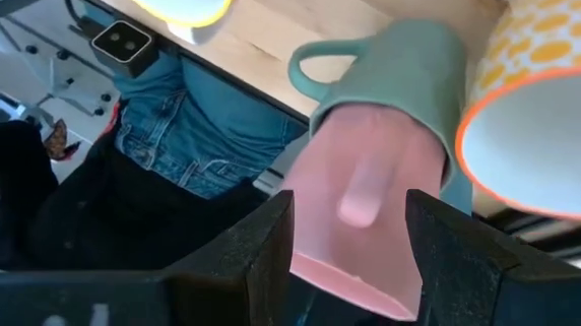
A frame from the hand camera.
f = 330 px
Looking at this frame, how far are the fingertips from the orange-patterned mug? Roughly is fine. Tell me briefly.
The orange-patterned mug sits 10 cm from the gripper's fingertips.
